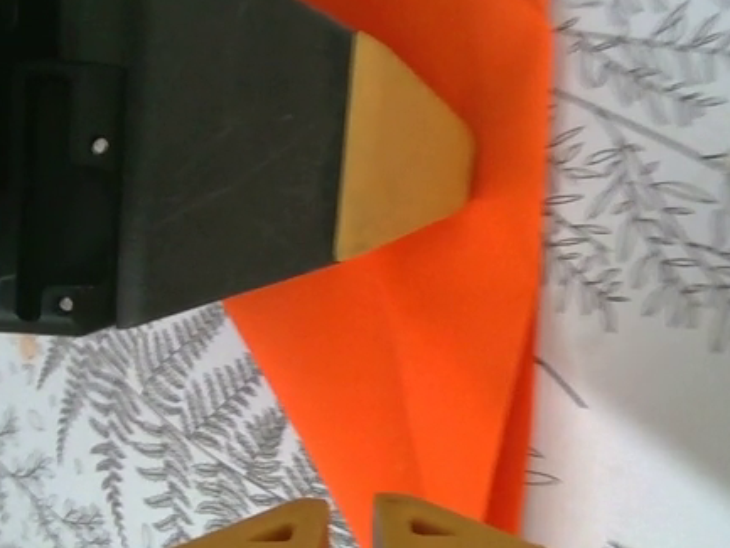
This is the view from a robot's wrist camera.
**Question:** Distance of point [149, 248] from the lens?
**Answer:** about 4 in

**Question:** What is the direct line distance between point [241, 501] and point [167, 46]?
**Answer:** about 5 in

**Question:** Which of point [241, 501] and point [430, 255] is the camera farther from?
**Answer:** point [241, 501]

